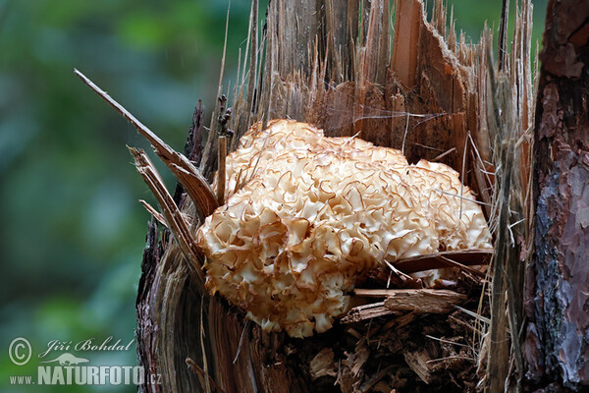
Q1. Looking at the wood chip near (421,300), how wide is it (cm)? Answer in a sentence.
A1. The estimated width of the wood chip near (421,300) is 1.9 centimetres.

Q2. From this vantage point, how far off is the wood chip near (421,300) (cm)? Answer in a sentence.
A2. Seen from the camera, the wood chip near (421,300) lies at a depth of 73.1 centimetres.

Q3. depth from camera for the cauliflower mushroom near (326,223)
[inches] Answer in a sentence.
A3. The camera sees the cauliflower mushroom near (326,223) at a depth of 29.0 inches.

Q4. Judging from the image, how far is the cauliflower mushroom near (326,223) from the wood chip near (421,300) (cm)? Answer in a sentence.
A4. The direct distance between the cauliflower mushroom near (326,223) and the wood chip near (421,300) works out to 9.7 centimetres.

